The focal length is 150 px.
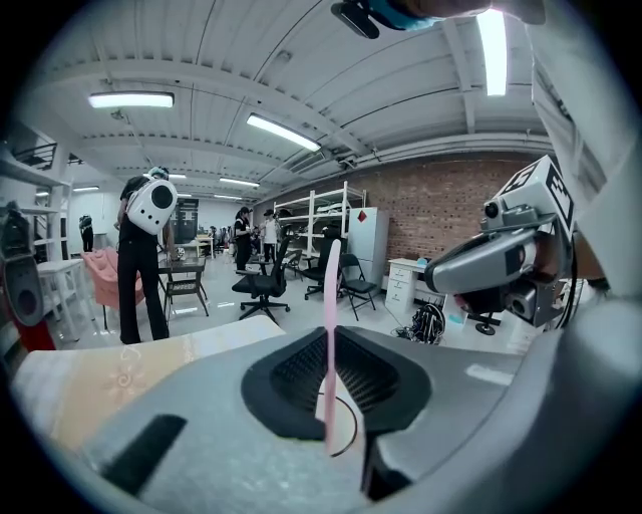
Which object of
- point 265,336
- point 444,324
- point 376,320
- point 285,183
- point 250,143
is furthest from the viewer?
point 285,183

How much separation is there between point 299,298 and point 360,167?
9.335ft

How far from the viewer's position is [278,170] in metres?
3.907

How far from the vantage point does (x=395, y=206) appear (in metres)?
2.631

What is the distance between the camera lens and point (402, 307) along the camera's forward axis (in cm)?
212.1

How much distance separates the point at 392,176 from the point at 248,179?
4830 millimetres

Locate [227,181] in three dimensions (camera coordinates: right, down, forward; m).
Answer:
(-2.972, -2.205, 3.831)

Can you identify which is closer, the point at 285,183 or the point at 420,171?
the point at 420,171

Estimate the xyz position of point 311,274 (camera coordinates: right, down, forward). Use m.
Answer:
(-0.231, 0.315, 2.356)

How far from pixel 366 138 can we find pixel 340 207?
1.467 meters

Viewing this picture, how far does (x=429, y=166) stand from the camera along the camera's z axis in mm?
2094

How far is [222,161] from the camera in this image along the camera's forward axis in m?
3.339

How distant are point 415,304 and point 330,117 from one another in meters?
3.462

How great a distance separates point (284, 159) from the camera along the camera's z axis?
350.2 cm

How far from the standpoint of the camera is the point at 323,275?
2.336 m

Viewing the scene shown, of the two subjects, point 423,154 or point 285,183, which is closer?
point 423,154

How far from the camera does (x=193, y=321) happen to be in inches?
53.75
